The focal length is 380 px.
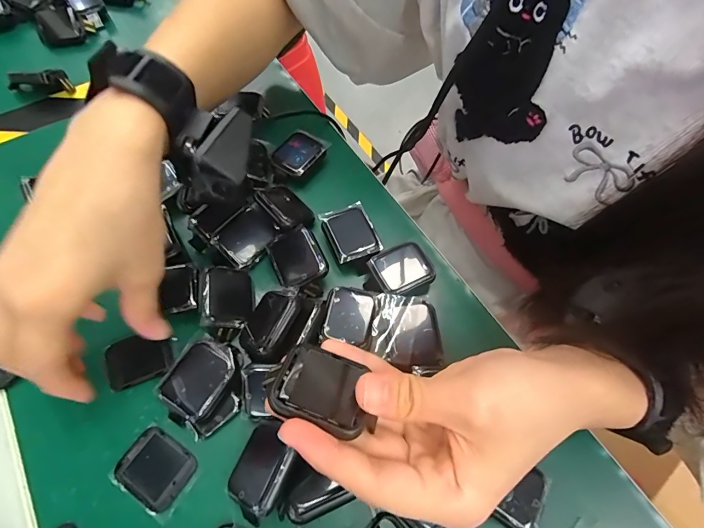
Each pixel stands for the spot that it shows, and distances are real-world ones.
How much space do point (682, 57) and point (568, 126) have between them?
5.3 cm

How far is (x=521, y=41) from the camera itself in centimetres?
20.3

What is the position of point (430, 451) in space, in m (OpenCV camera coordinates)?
(0.036, 0.085, 0.171)

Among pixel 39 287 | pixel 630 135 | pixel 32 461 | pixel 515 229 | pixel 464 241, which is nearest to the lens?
pixel 39 287

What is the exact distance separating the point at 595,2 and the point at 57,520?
380 millimetres

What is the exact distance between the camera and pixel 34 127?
1.125 feet

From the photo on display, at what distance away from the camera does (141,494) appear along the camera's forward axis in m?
0.215

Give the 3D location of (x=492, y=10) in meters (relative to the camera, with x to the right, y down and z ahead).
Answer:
(0.077, -0.139, 0.208)

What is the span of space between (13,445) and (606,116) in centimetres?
38.7

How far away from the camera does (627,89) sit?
0.598 feet

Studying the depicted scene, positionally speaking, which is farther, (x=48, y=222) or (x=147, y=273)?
(x=147, y=273)

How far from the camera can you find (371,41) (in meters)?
0.296

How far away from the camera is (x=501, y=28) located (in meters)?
0.209

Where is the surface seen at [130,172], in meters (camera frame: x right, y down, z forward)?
(-0.108, -0.044, 0.184)

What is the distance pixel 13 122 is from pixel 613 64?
1.537ft

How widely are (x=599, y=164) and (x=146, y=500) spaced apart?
1.042ft

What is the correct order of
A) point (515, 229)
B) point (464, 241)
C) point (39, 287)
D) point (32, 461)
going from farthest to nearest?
point (464, 241), point (515, 229), point (32, 461), point (39, 287)

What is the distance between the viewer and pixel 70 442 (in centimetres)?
22.9

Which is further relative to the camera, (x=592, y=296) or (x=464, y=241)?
(x=464, y=241)

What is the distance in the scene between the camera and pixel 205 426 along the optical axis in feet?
0.751

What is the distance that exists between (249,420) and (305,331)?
0.208 feet

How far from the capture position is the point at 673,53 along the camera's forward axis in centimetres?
16.5

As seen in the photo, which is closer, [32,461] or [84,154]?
[84,154]
